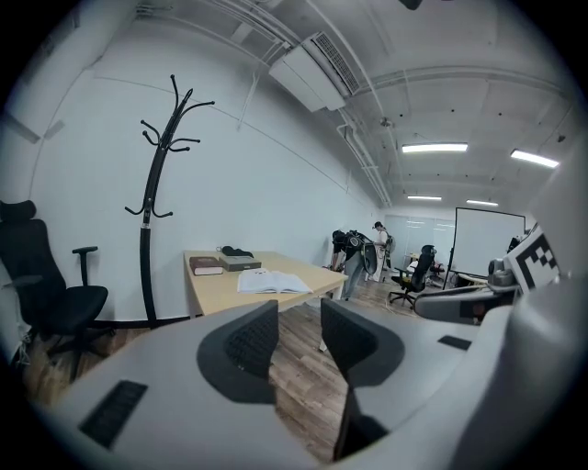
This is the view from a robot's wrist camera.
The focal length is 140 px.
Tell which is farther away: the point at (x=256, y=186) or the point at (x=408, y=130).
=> the point at (x=408, y=130)
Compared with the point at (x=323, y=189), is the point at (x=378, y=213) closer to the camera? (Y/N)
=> N
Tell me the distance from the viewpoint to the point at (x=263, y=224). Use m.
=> 1.58m
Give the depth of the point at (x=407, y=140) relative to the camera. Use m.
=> 2.41m
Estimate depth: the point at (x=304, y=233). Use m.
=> 2.14m
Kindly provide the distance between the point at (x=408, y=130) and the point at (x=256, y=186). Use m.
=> 3.32m
